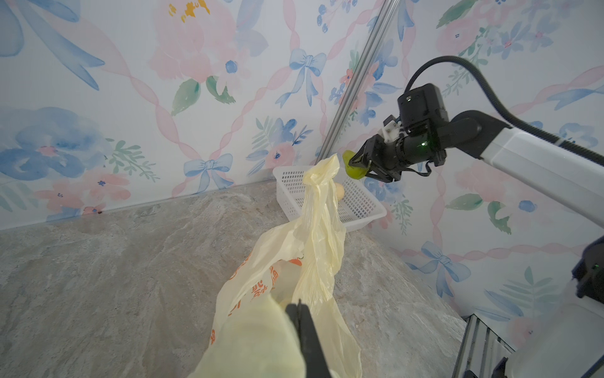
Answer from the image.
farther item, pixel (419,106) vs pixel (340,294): pixel (340,294)
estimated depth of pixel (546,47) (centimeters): 47.4
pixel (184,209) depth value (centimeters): 56.5
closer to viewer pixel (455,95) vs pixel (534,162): pixel (534,162)
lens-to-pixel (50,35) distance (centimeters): 31.0
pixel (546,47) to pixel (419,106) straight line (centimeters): 38.0
